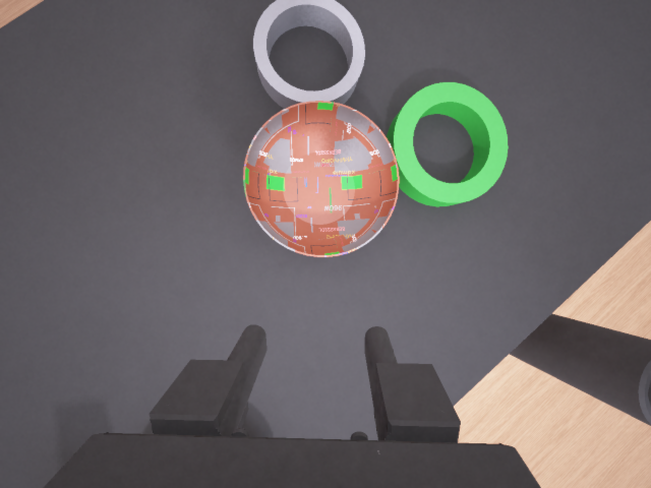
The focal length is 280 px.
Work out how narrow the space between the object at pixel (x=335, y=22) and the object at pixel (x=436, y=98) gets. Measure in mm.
roughly 48 millimeters

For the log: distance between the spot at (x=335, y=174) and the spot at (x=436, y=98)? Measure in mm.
roughly 116 millimeters

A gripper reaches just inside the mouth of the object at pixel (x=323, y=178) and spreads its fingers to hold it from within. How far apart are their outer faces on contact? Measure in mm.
roughly 125 millimeters

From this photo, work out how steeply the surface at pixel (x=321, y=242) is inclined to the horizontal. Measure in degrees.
roughly 48°

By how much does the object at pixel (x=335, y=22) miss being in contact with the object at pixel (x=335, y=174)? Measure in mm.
roughly 10 millimeters

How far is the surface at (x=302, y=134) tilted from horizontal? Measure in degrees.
roughly 44°

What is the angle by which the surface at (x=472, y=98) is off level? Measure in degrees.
roughly 0°

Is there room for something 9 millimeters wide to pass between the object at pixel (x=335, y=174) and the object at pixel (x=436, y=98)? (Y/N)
Y

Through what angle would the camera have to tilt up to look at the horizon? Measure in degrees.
roughly 84°

